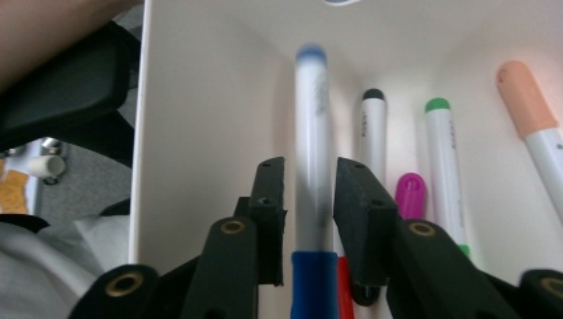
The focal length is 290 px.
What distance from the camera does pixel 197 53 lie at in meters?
0.10

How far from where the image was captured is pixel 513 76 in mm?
169

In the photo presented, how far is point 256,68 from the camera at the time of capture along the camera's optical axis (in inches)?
5.58

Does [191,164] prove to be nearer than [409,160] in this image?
Yes

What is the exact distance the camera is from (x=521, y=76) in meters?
0.17

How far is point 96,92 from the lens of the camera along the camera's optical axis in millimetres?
253

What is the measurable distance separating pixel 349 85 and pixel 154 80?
143 millimetres

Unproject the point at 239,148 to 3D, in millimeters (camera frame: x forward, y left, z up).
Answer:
(97, 14, 4)

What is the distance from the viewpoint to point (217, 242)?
0.06 metres

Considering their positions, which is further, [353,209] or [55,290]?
[55,290]

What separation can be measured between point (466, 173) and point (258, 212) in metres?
0.15

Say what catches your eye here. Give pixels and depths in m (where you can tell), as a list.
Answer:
- bin wall (199, 133): 0.079 m
- blue cap (315, 286)

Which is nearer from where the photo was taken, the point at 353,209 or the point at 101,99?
the point at 353,209

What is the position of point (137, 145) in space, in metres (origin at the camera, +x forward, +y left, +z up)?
(0.072, 0.036, 0.004)

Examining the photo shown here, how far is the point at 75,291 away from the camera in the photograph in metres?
0.29

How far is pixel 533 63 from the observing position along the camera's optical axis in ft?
0.55

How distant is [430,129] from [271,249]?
15.0cm

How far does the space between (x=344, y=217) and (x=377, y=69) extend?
0.418 feet
